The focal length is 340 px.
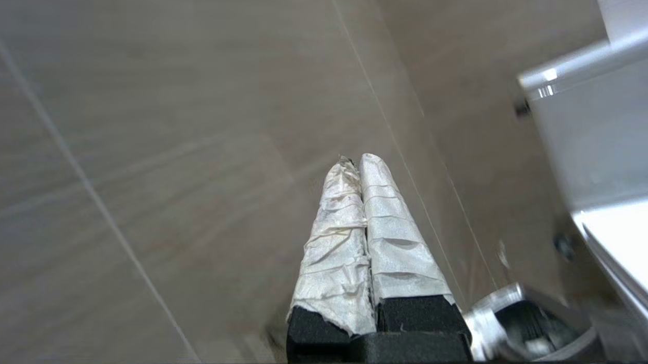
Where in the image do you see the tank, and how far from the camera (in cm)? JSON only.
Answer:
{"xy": [593, 130], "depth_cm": 66.0}

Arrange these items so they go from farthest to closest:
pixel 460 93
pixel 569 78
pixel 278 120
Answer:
pixel 460 93 > pixel 569 78 > pixel 278 120

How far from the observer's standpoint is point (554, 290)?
1.14 meters

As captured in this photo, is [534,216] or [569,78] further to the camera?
[534,216]

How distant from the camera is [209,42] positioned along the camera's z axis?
0.38m

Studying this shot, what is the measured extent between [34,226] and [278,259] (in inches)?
8.27

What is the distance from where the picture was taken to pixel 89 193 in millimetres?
230

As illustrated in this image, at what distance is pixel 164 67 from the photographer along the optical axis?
1.029ft

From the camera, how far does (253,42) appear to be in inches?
17.48

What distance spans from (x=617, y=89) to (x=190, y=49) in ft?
2.39

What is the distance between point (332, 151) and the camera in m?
0.53

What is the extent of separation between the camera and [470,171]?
109.6 cm

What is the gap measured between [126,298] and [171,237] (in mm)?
55

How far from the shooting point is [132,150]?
265mm

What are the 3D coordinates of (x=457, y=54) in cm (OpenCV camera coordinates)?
(38.0, -36.4, 95.8)

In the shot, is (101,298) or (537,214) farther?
(537,214)

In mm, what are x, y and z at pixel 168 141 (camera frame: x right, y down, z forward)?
(-136, -35, 294)

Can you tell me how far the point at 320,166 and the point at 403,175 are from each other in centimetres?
33.4
